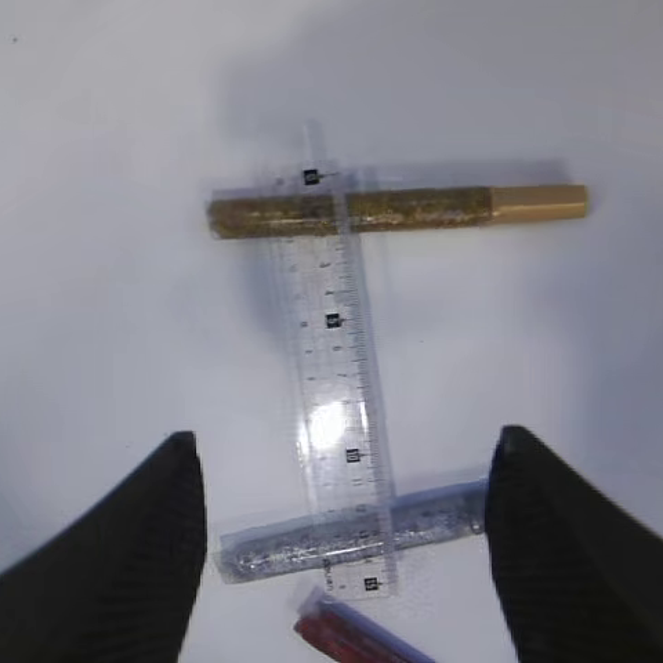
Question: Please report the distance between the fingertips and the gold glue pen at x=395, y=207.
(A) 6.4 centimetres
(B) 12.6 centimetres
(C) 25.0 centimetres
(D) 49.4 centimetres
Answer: B

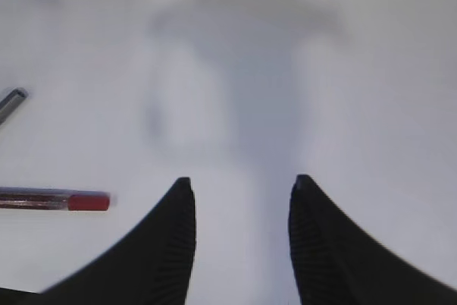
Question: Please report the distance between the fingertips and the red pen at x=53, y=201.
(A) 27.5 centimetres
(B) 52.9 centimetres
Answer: A

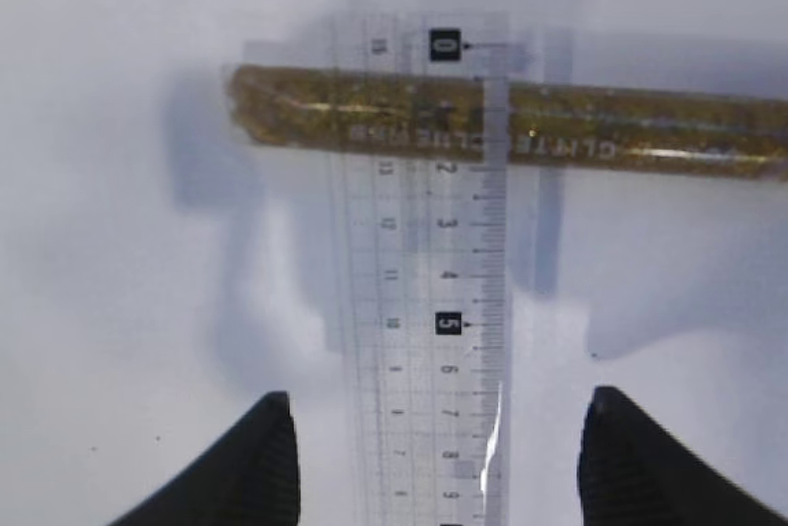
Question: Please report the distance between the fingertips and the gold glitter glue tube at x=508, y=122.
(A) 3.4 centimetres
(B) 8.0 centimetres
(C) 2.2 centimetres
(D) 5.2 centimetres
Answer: D

